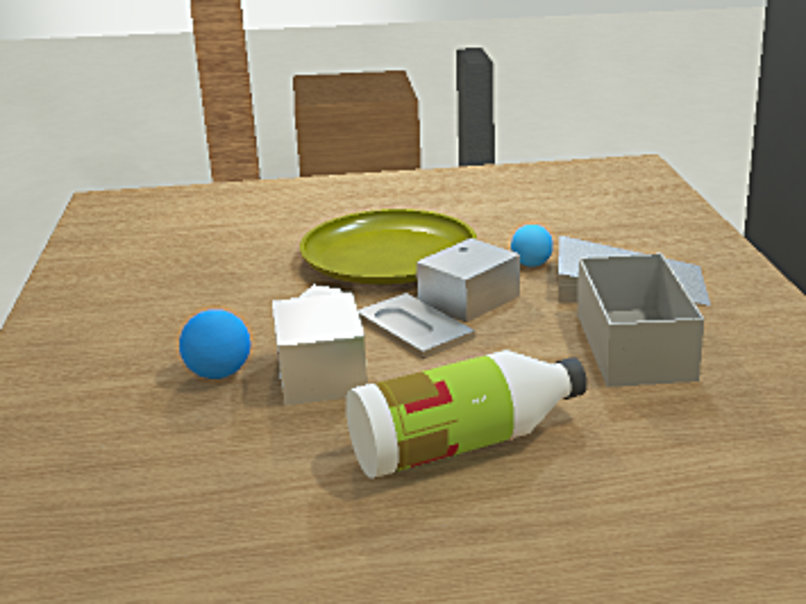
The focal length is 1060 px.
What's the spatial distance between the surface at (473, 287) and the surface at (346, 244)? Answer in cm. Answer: around 22 cm
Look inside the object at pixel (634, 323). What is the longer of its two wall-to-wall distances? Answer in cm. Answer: around 13 cm
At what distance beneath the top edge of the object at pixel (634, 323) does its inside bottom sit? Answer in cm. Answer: around 6 cm
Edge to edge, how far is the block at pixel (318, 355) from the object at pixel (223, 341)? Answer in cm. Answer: around 2 cm
